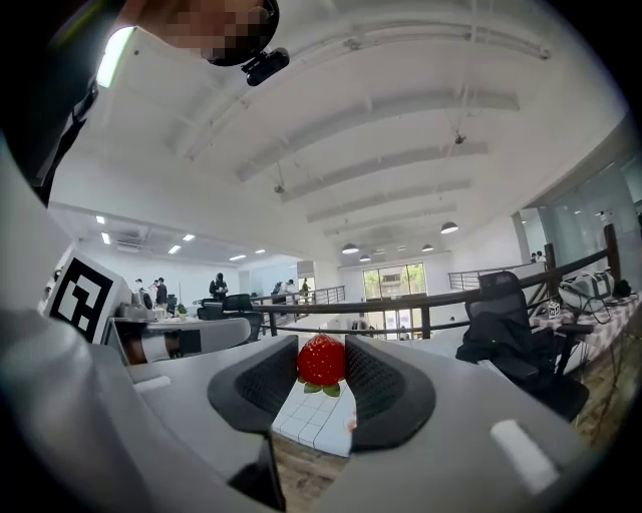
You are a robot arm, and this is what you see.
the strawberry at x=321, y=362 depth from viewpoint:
8.9 cm
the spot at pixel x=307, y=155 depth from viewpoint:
270.5 cm
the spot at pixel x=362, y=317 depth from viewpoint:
720.8 cm
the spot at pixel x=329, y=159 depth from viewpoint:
289.5 cm
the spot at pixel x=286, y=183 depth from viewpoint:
353.5 cm
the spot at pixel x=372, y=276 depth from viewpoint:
672.1 cm
